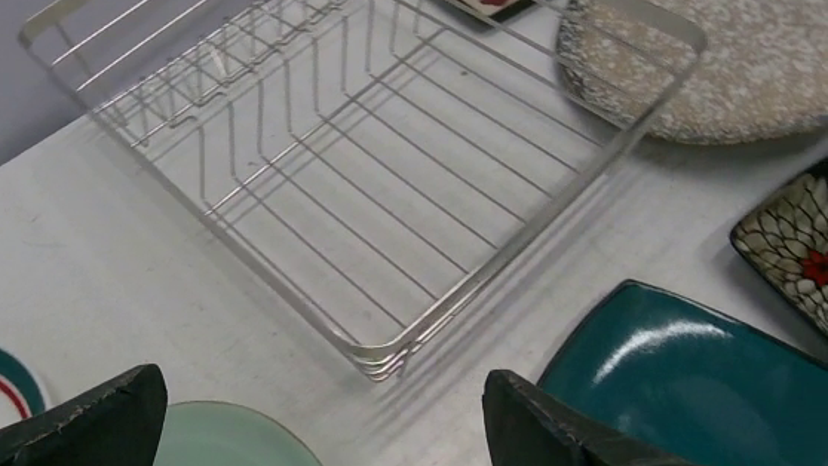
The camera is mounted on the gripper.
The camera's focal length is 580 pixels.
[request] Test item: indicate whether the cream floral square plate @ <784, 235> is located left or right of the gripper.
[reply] I'm going with right.
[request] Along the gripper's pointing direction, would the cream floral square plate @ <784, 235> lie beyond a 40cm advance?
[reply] no
